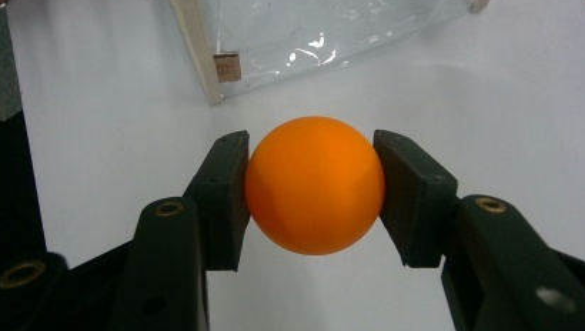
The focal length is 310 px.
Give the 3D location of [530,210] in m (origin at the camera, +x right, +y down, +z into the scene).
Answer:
(0.186, 0.035, 0.243)

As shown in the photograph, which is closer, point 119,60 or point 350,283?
point 350,283

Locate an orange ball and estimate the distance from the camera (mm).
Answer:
[314, 184], 85 mm

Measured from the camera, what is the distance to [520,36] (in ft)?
0.867

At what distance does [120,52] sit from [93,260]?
26.3 cm

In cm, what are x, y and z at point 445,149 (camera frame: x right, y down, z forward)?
(12.4, -1.3, 25.1)

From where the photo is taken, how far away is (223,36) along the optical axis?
0.274 metres

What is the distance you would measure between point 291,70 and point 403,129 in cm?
10.5

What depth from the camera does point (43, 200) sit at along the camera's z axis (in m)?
0.252

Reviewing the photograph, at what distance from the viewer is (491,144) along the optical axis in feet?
0.823

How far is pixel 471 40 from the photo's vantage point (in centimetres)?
26.5

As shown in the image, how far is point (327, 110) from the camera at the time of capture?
258 mm

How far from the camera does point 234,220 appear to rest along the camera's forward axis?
79 mm

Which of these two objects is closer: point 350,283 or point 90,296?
point 90,296

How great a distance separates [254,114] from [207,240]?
0.190 metres

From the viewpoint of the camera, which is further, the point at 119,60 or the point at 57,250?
the point at 119,60

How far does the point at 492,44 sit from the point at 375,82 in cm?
10.6

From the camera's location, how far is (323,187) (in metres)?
0.084
